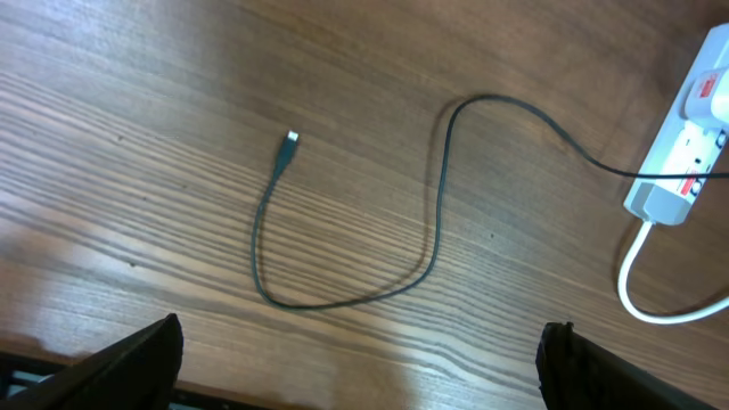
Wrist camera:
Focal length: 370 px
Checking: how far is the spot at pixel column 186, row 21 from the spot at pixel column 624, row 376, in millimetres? I'd say 352 millimetres.
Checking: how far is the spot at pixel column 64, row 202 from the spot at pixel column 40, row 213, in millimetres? I'd say 21 millimetres.
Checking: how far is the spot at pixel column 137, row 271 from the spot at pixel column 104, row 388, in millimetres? I'd say 303 millimetres.
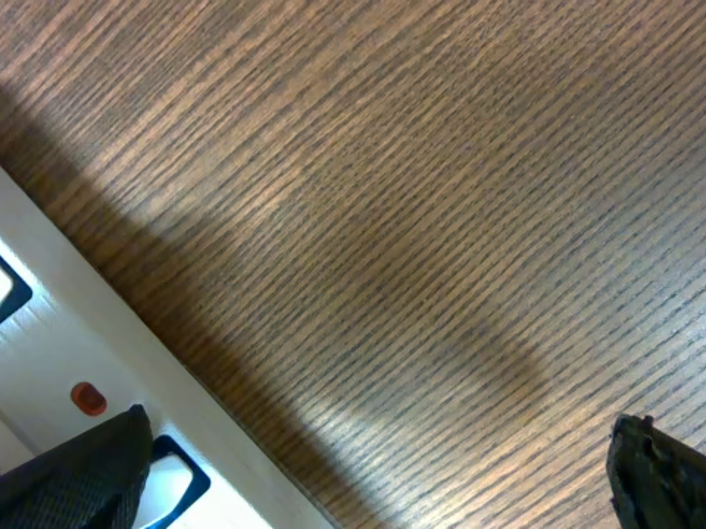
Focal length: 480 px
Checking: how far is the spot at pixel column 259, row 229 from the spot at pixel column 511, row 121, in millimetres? I'd say 63 millimetres.
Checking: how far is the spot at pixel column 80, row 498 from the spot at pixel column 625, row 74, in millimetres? I'd say 131 millimetres.
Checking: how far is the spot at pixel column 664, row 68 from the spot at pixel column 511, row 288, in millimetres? I'd say 58 millimetres.
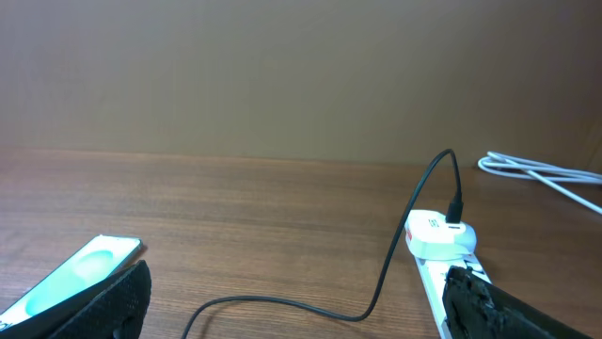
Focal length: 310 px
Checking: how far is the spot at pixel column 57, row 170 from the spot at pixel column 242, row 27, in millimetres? I'd say 447 millimetres.
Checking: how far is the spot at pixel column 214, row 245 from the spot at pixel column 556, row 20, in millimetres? I'd say 645 millimetres.
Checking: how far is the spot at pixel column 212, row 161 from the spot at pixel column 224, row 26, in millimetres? I'd say 259 millimetres.
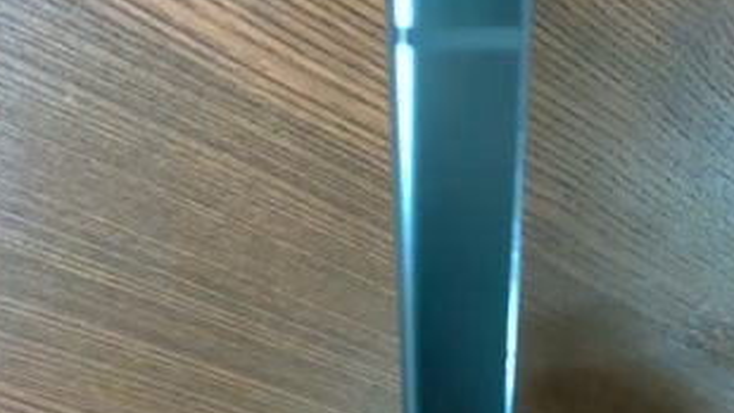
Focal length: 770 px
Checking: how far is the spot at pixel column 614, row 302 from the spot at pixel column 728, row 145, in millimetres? I'd say 58 millimetres.
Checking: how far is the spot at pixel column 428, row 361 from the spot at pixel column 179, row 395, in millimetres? I'd say 195 millimetres.
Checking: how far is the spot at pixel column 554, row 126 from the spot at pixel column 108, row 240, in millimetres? I'd say 119 millimetres.
